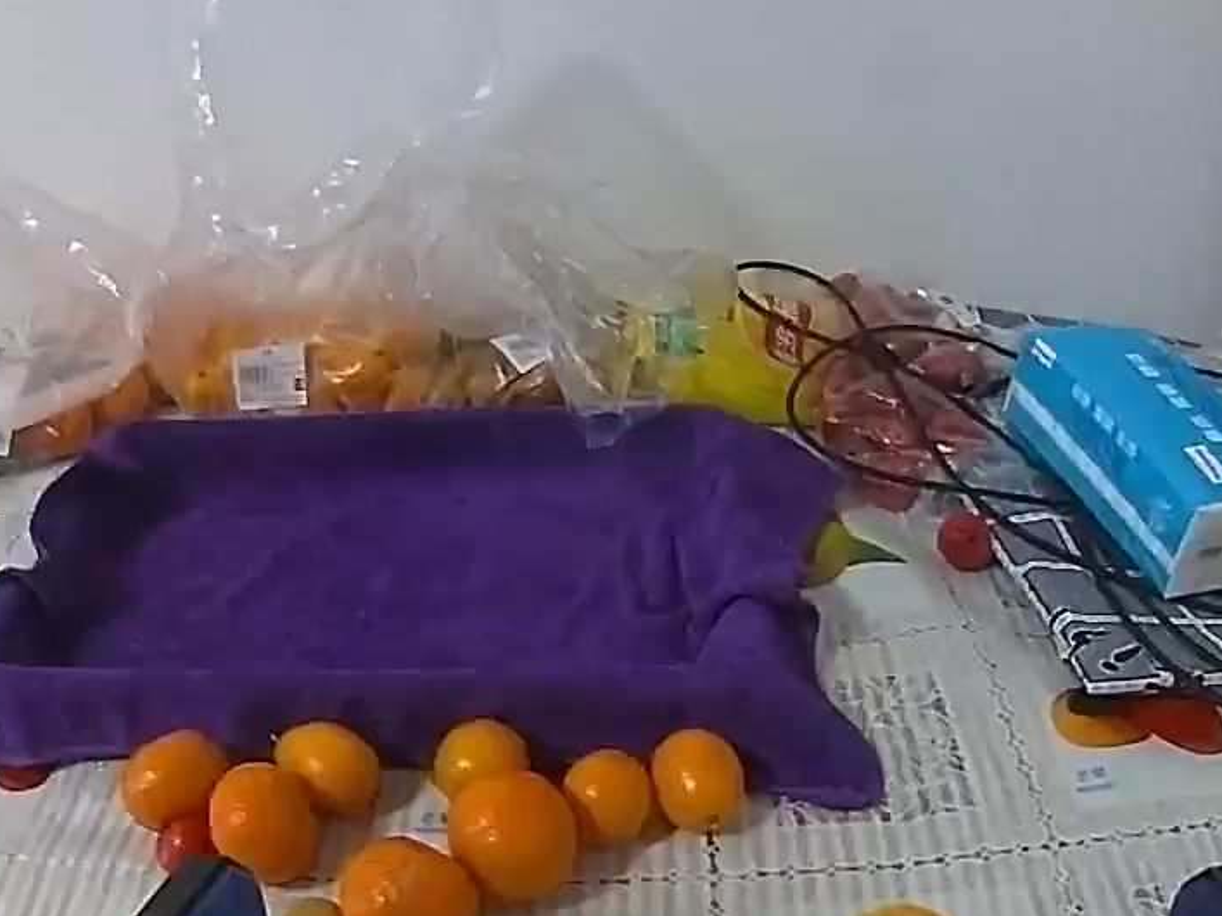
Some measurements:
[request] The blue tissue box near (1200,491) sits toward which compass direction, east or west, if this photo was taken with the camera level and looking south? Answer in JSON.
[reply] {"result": "west"}
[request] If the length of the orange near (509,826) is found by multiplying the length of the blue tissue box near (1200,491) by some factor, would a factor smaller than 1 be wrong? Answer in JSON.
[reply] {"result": "no"}
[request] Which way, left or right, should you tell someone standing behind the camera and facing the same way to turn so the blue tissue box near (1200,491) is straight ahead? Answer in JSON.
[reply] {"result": "right"}
